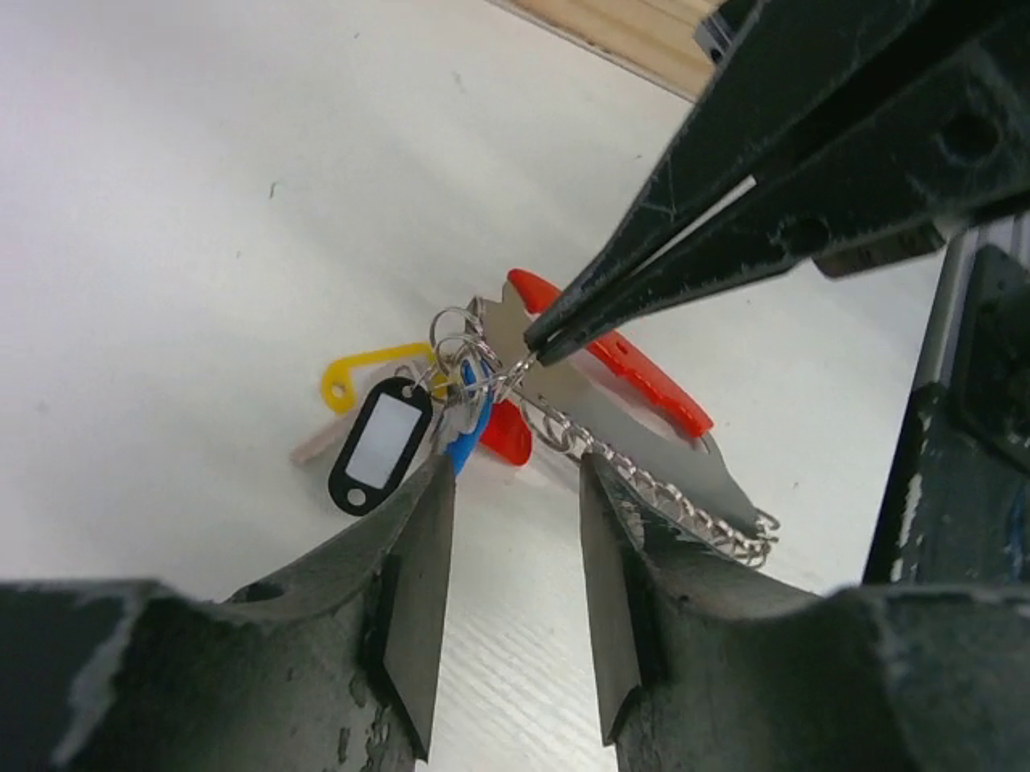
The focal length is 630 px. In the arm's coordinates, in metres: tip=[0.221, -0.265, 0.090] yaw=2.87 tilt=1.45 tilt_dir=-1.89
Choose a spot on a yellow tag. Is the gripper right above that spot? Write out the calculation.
Yellow tag: at (338, 381)
Spot straight below the gripper: (440, 560)
Offset right in the image ≈ -0.043 m
Offset up in the image ≈ 0.062 m
Image right, in the arm's axes = (cos(yaw), sin(yaw)) = (cos(2.87), sin(2.87)) = (-0.963, 0.268)
Image up, in the arm's axes = (-sin(yaw), cos(yaw)) = (-0.268, -0.963)
Move = offset right * image right + offset up * image up = -0.043 * (-0.963, 0.268) + 0.062 * (-0.268, -0.963) = (0.025, -0.071) m
Target = tip + move = (0.221, -0.265) + (0.025, -0.071) = (0.246, -0.336) m
Length of the move = sqrt(0.025^2 + (-0.071)^2) = 0.075 m
Lined up (within 0.02 m)? 0.075 >= 0.02, so no
